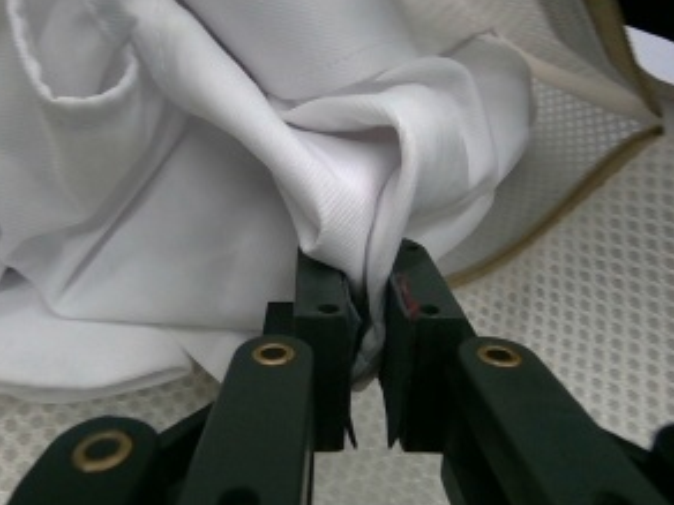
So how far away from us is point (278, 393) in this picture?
Maybe 6.3 centimeters.
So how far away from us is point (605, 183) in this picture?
Maybe 15.8 centimeters.
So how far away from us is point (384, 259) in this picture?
Maybe 9.2 centimeters.
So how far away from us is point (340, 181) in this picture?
Maybe 9.0 centimeters.
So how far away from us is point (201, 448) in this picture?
Maybe 5.3 centimeters.
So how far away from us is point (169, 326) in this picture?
Maybe 12.5 centimeters.
